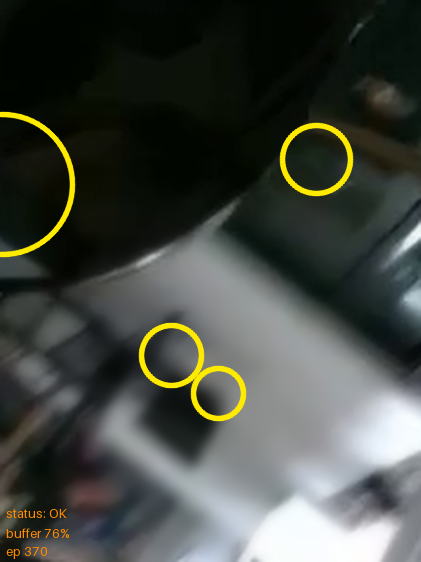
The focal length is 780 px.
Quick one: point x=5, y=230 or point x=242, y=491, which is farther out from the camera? point x=242, y=491
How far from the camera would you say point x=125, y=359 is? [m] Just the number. 3.71
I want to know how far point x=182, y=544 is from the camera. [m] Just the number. 4.17
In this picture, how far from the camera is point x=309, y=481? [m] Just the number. 4.64
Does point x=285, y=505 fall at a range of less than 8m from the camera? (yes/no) Yes.
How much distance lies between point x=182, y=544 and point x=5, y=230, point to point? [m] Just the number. 4.35
